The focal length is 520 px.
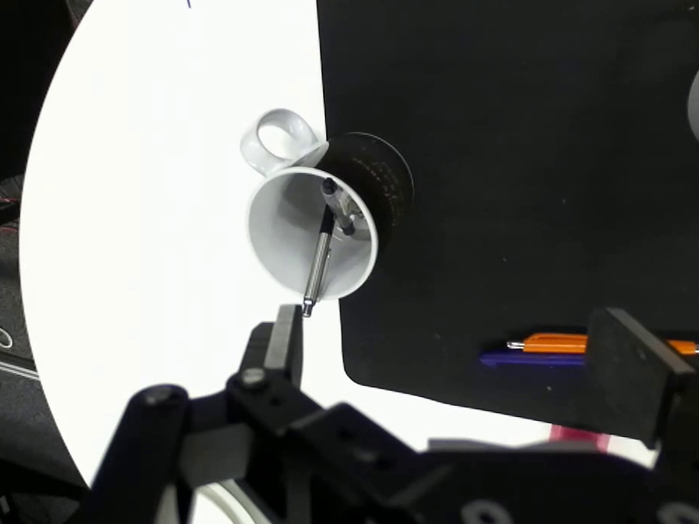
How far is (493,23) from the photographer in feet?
1.072

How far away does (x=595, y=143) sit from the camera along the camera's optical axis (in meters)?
0.336

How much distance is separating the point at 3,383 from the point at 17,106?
1826 millimetres

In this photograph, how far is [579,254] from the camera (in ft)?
1.211

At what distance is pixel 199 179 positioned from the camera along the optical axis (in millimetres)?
457

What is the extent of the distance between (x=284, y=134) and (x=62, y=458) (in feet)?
9.269

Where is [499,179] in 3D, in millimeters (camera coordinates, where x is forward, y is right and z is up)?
(365, 105, 58)

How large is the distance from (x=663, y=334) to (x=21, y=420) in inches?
117.41

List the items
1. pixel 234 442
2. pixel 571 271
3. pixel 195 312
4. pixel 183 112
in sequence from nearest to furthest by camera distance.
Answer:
pixel 234 442 < pixel 571 271 < pixel 183 112 < pixel 195 312

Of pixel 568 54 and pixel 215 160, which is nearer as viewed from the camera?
pixel 568 54

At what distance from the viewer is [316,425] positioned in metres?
0.094

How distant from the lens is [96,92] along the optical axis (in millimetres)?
455

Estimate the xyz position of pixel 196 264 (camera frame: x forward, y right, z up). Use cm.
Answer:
(50.2, -14.7, -0.3)

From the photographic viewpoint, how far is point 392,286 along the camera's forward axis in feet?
1.422

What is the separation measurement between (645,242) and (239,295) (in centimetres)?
34.0

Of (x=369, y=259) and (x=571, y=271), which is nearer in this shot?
(x=369, y=259)

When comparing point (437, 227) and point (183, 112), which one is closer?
point (437, 227)

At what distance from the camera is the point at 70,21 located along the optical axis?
1305mm

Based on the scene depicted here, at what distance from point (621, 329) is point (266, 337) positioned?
0.094m

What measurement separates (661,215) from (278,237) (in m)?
0.249

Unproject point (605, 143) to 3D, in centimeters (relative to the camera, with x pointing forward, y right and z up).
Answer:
(33.4, 16.2, 7.5)

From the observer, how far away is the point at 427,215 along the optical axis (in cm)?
39.5

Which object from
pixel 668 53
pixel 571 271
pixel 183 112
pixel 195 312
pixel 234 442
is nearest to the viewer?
pixel 234 442
